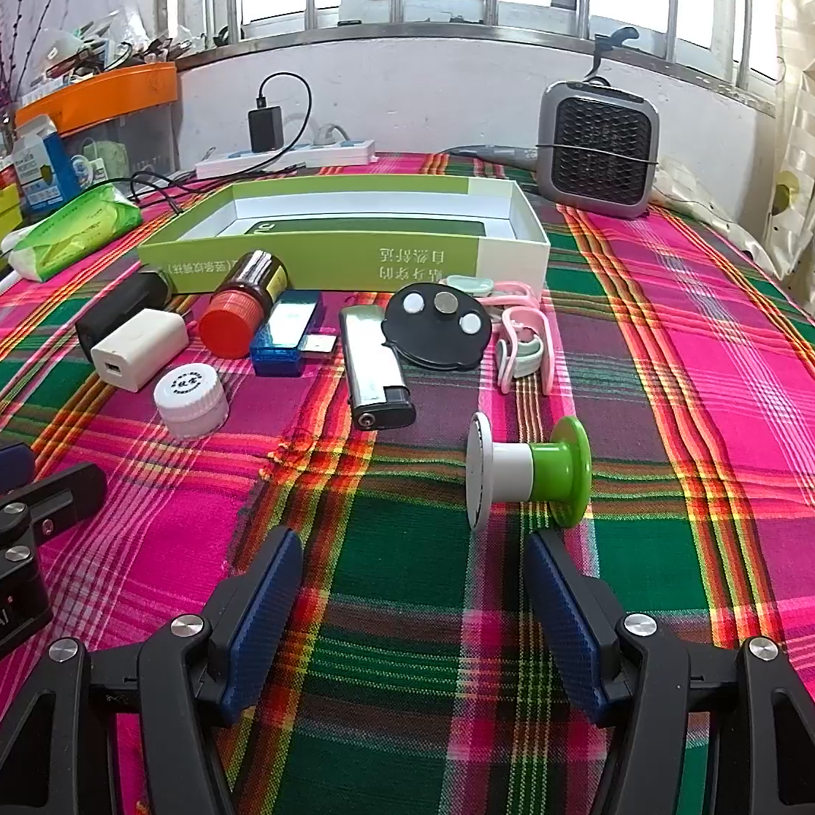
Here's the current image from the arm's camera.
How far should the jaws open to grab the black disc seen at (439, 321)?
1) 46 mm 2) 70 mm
1
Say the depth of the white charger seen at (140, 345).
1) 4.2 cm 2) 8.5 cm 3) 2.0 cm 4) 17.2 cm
4
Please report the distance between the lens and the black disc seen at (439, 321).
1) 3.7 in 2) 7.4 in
2
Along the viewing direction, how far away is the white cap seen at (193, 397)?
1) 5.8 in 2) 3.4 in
1
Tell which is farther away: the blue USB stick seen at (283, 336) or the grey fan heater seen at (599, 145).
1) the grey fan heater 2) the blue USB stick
1
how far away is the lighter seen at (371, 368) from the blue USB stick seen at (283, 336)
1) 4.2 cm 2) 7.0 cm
1
